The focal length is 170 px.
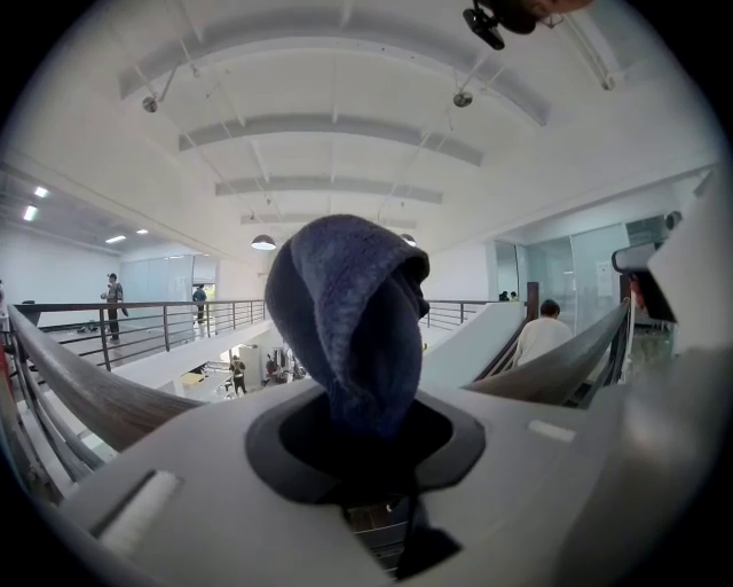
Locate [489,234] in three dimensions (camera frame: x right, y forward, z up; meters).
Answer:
(2.247, 2.647, 1.056)

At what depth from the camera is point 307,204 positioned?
4084 mm

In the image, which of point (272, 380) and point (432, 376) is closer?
point (432, 376)

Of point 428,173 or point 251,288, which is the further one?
point 251,288

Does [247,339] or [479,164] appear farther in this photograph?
[247,339]

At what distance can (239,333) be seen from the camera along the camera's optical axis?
14.217ft

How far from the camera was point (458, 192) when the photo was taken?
10.664 ft

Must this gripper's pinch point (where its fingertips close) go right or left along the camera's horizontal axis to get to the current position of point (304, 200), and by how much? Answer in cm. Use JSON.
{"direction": "left", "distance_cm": 152.7}

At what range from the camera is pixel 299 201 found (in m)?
3.898

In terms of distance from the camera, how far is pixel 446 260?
416.9 cm

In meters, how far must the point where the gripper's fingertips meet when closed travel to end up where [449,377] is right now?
2.094

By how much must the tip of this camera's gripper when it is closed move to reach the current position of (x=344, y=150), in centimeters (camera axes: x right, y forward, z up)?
(-38.4, 244.1, 257.9)

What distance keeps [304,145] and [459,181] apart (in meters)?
3.219

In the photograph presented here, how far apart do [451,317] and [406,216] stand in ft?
10.139

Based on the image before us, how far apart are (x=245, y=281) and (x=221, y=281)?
136.4cm

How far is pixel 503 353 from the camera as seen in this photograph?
1.853 metres

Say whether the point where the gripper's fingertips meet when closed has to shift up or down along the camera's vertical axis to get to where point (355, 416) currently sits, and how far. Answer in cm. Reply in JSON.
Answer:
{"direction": "down", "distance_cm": 2.8}

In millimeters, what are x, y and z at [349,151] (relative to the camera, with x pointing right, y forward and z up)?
(-276, 2584, 2523)

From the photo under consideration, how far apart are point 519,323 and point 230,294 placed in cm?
667.4

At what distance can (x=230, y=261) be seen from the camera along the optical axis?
423.5 cm

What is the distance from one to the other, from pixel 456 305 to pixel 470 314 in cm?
47.7

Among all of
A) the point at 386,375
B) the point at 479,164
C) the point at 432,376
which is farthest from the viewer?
the point at 479,164

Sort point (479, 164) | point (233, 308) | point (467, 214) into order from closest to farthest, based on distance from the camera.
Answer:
point (479, 164)
point (467, 214)
point (233, 308)

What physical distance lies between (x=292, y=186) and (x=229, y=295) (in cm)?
357.9

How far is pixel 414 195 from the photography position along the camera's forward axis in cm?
373.2

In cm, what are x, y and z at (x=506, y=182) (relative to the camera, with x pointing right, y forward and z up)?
(234.7, 209.9, 182.7)

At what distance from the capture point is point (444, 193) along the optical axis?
3.691 meters
